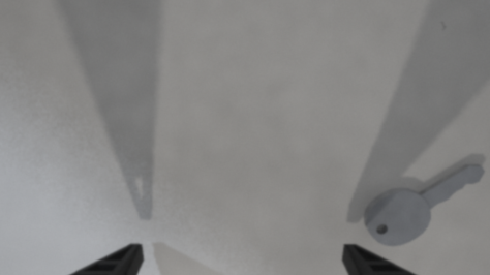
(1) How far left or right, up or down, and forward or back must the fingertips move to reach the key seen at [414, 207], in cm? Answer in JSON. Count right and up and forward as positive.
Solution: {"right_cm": 6, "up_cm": 2, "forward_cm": 0}
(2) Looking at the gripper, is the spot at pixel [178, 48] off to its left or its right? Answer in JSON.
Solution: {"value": "left"}
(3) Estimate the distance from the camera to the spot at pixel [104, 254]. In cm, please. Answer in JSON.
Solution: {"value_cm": 13}
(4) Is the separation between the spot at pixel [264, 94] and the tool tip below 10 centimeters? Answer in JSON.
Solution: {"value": true}
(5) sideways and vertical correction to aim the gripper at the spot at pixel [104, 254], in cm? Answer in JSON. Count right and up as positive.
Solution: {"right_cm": -5, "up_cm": -1}
